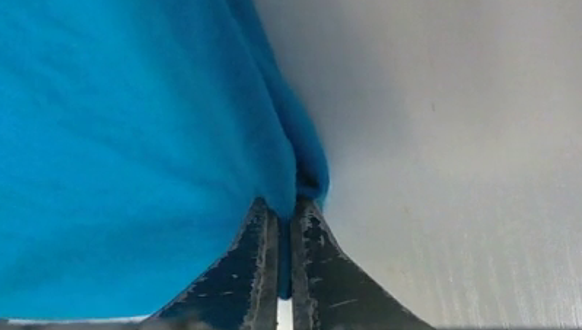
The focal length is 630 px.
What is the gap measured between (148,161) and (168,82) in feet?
0.09

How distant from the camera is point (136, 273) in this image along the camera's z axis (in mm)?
203

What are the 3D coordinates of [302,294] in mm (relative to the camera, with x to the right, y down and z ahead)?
(2, 18, 89)

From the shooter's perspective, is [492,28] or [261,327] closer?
[261,327]

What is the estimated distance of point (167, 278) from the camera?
0.638 ft

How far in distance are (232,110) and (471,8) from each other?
0.204 ft

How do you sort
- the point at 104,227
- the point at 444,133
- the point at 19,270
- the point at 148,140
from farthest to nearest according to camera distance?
the point at 19,270 > the point at 104,227 > the point at 148,140 > the point at 444,133

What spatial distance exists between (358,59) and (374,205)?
3.7cm

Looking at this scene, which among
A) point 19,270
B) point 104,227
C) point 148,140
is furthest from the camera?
point 19,270

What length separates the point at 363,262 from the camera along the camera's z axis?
16.1 centimetres

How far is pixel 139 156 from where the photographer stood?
17.6cm

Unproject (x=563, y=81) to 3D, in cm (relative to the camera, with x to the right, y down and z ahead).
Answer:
(5.0, -1.5, 11.5)

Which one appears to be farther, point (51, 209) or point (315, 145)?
point (51, 209)

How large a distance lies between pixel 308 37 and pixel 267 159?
0.03 meters

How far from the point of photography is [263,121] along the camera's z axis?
0.489 ft

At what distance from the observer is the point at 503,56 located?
0.12 meters

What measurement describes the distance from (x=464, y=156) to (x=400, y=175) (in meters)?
0.02

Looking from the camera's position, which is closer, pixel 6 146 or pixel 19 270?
pixel 6 146

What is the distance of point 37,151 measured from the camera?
198 millimetres

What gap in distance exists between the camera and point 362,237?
15.7 cm

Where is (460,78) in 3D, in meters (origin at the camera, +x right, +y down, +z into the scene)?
(0.034, -0.017, 0.125)

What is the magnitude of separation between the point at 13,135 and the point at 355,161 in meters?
0.12

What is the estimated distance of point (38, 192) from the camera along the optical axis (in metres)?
0.21
